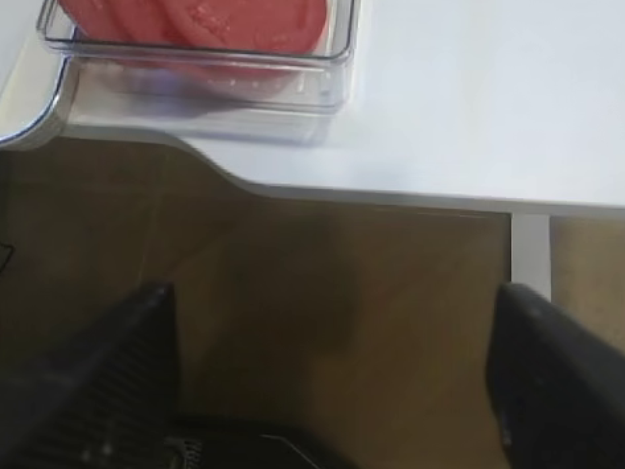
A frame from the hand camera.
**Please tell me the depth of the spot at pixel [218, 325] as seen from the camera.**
From where the picture was taken, the spot at pixel [218, 325] is about 42.4 inches away.

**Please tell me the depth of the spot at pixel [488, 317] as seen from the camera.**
From where the picture was taken, the spot at pixel [488, 317] is about 40.9 inches away.

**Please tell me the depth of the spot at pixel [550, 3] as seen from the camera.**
From where the picture was taken, the spot at pixel [550, 3] is about 12.0 inches away.

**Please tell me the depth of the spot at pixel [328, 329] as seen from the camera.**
From where the picture was taken, the spot at pixel [328, 329] is about 41.8 inches away.

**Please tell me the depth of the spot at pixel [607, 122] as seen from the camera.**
From where the picture was taken, the spot at pixel [607, 122] is about 11.2 inches away.

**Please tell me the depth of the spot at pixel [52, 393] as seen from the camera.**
From where the picture was taken, the spot at pixel [52, 393] is about 3.1 inches away.

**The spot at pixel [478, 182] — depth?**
The spot at pixel [478, 182] has a depth from the camera of 11.1 inches.

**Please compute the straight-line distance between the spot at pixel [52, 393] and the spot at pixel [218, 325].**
The spot at pixel [52, 393] and the spot at pixel [218, 325] are 39.9 inches apart.

